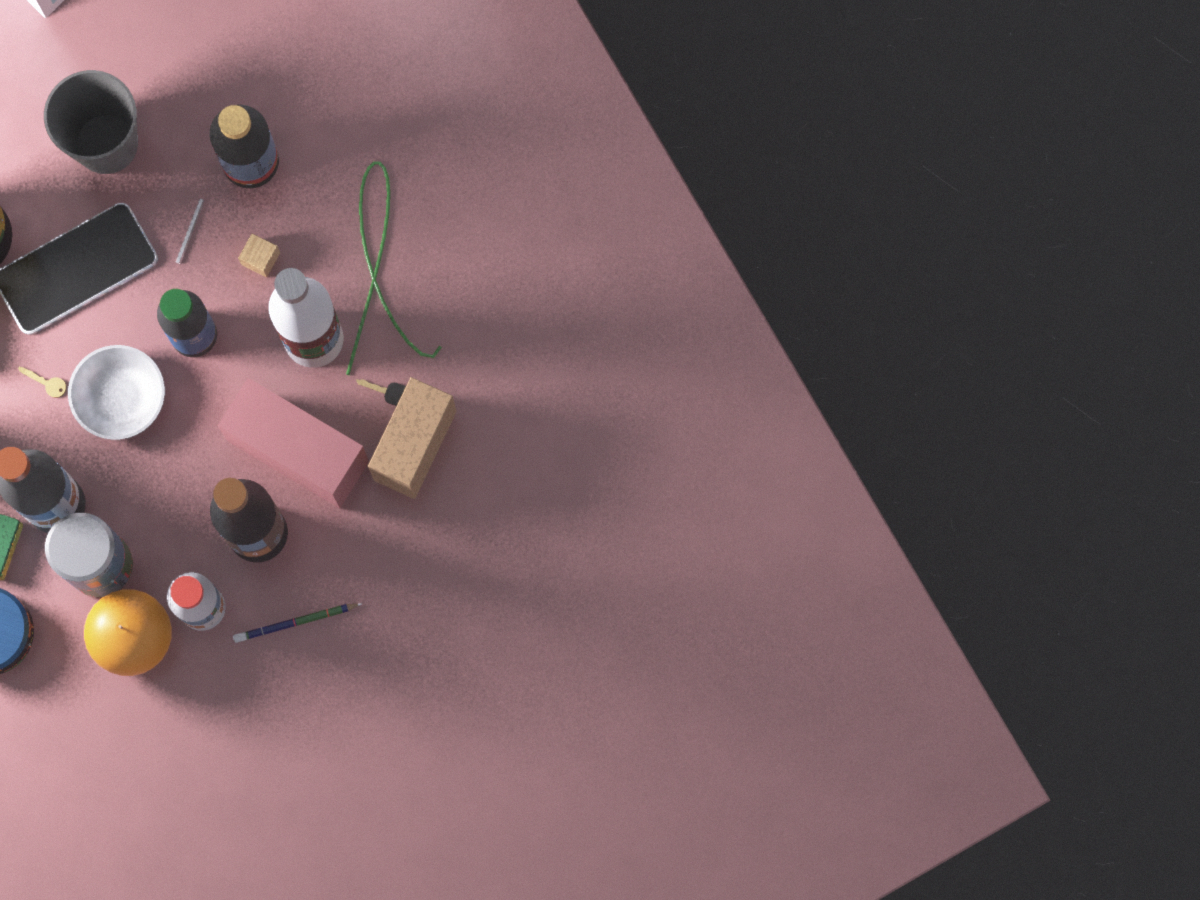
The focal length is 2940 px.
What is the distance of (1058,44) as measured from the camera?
375.2 cm

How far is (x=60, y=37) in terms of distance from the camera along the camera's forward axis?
3009 millimetres

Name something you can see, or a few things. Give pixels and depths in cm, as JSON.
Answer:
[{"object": "bowl", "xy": [116, 392], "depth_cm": 293.8}]

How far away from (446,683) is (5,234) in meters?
0.630

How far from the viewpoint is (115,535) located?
111.06 inches

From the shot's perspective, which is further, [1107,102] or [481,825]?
[1107,102]

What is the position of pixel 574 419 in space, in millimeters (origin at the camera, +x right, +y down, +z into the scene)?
(-25, -30, 2939)

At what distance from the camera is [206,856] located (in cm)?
285.9

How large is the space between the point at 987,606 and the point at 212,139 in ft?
4.050

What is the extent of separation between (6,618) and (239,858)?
32.6cm

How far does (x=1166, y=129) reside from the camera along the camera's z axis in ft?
12.244

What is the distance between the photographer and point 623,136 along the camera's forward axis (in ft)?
9.816

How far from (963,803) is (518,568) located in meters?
0.493

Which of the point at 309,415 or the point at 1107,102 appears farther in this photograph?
the point at 1107,102

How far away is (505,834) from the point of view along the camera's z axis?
286.3cm

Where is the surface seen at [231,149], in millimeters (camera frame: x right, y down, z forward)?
(-360, -294, 2873)

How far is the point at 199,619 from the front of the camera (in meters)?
2.824
